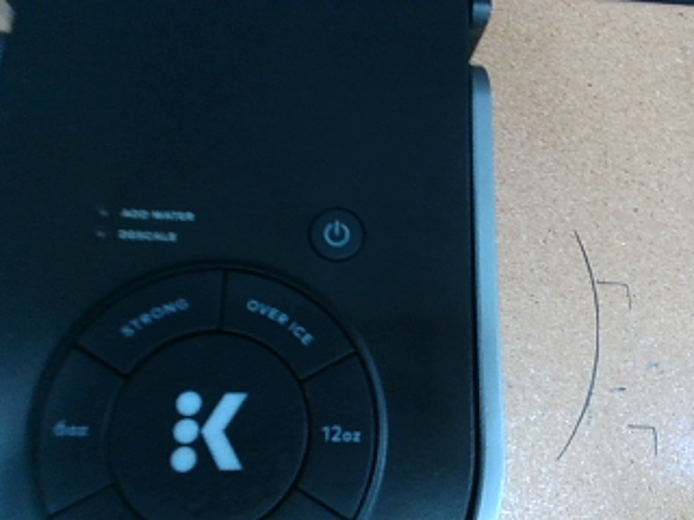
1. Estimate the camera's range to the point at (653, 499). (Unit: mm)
Approximately 439 mm.
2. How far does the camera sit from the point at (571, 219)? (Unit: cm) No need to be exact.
About 48 cm from the camera.
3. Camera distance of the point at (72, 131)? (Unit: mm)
Looks like 147 mm.
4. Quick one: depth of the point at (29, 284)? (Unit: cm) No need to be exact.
It's about 14 cm away.
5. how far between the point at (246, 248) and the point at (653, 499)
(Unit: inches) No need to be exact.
Roughly 16 in.
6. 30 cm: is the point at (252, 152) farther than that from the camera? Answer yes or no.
no
